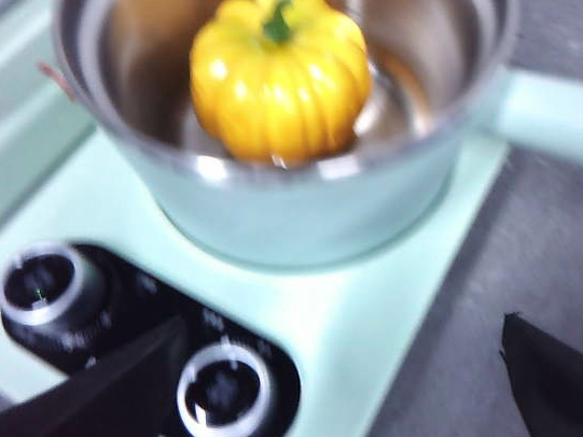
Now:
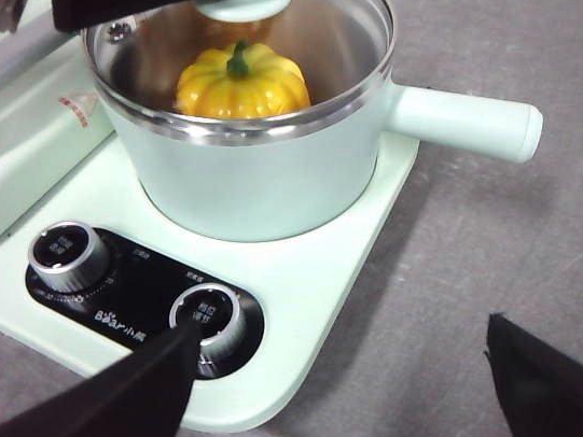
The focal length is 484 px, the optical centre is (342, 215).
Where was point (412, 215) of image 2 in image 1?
[488, 217]
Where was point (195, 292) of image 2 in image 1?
[211, 363]
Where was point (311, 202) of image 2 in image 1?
[369, 235]
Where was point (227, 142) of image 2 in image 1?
[256, 183]
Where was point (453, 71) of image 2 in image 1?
[551, 12]
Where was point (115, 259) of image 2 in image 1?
[114, 291]
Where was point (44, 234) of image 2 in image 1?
[22, 262]
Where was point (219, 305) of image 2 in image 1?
[242, 380]
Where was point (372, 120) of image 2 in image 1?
[467, 132]
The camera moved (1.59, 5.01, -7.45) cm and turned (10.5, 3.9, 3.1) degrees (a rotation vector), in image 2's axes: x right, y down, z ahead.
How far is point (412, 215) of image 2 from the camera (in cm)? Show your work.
Match in image 1: (488, 217)
Lens distortion: small
With the camera's turn undone = (488, 217) rotated by (-10.5, -3.9, -3.1) degrees = (457, 299)
Disparity in y = 299 - 215 = 84 px
Pixels from centre = 299 - 215 = 84 px
Depth = (focal length · move down - pixels from centre · move ahead) / disparity = (484 · 5.01 - 84 · (-7.45)) / 84 = (2424.84 - (-625.8)) / 84 = 3050.64 / 84 = 36.3 cm
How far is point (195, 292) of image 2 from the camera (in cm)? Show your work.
Match in image 1: (211, 363)
Lens distortion: small
With the camera's turn undone = (211, 363) rotated by (-10.5, -3.9, -3.1) degrees = (174, 480)
Disparity in y = 480 - 292 = 188 px
Pixels from centre = 480 - 215 = 265 px
Depth = (focal length · move down - pixels from centre · move ahead) / disparity = (484 · 5.01 - 265 · (-7.45)) / 188 = (2424.84 - (-1974.25)) / 188 = 4399.09 / 188 = 23.4 cm
